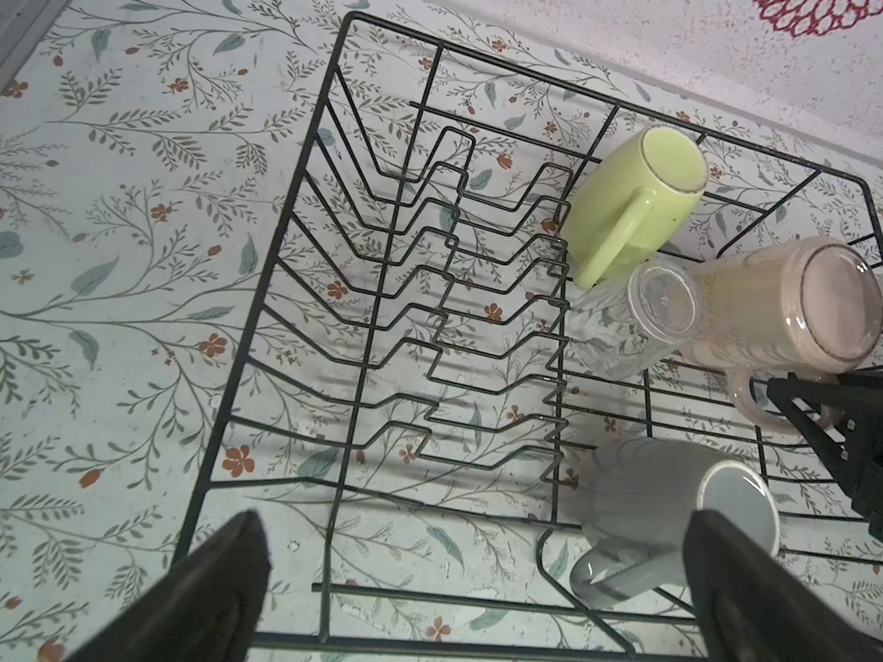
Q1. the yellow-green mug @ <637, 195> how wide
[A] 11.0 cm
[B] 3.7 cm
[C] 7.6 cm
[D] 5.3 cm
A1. [C] 7.6 cm

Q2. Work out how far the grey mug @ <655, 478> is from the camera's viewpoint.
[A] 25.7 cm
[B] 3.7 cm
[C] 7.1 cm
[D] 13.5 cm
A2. [A] 25.7 cm

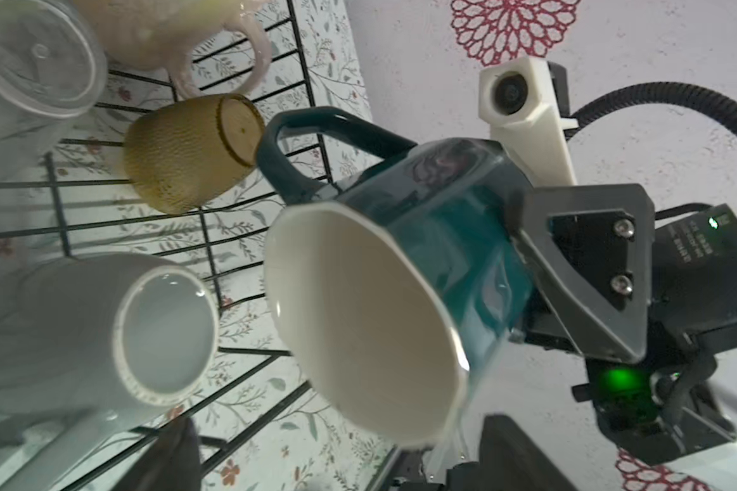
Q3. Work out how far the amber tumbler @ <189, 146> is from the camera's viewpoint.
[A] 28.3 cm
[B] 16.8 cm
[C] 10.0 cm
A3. [A] 28.3 cm

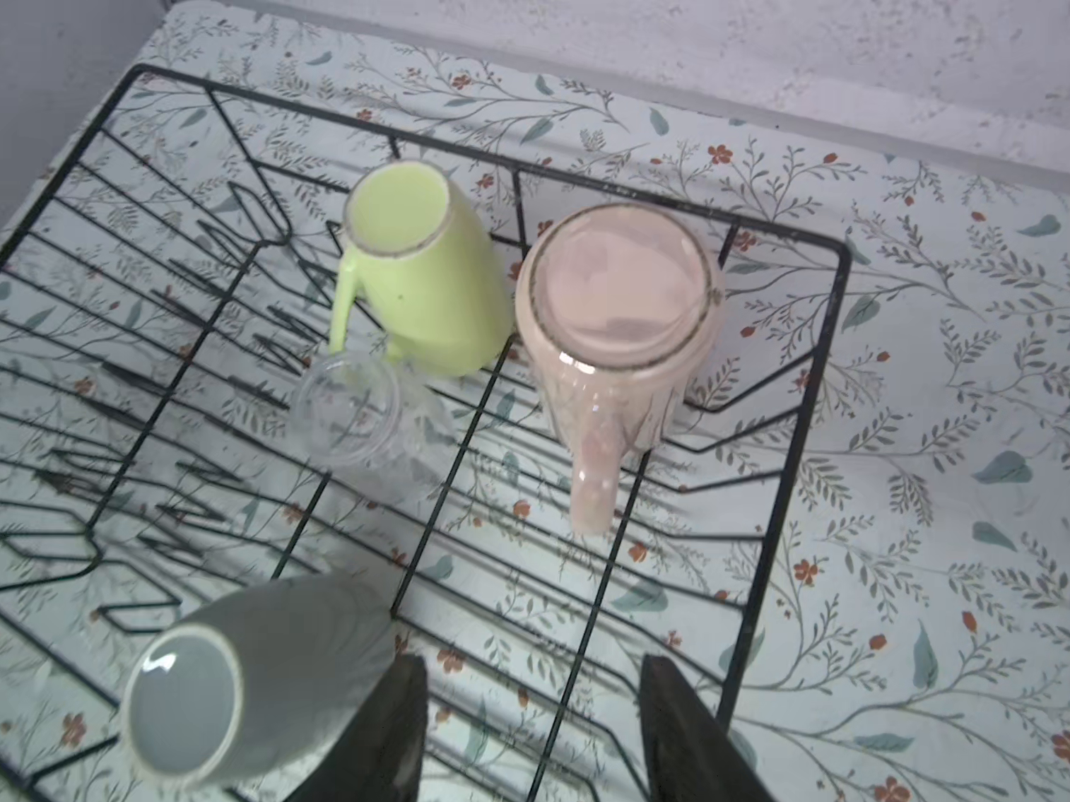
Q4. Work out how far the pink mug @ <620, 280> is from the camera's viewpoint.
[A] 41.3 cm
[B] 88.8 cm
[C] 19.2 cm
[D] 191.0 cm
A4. [C] 19.2 cm

